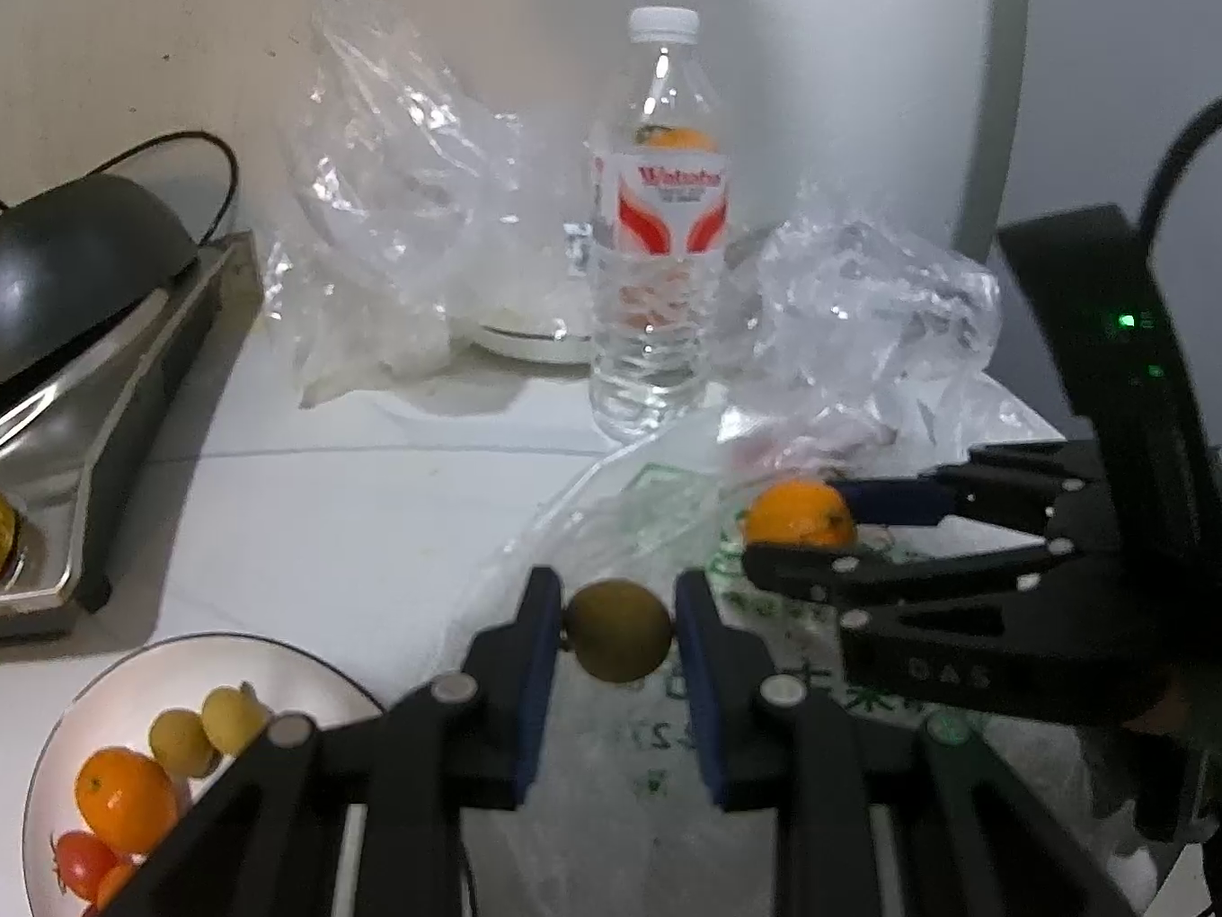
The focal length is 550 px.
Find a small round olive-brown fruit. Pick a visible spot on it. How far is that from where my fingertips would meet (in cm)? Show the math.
Where the fingertips would meet: pixel (612, 593), depth ~ 13.1 cm
Small round olive-brown fruit: pixel (618, 632), depth ~ 11.3 cm
Ahead = object depth - fingertip depth = 11.3 - 13.1 = -1.8 cm
Right of the fingertips ~ 0.1 cm
Down from the fingertips ~ 0.4 cm
Total distance = sqrt(ahead**2 + right**2 + down**2) = sqrt((-1.8)**2 + 0.1**2 + 0.4**2) = 1.8 cm
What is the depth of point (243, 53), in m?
0.324
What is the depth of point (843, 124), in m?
0.571
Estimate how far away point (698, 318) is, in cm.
26.8
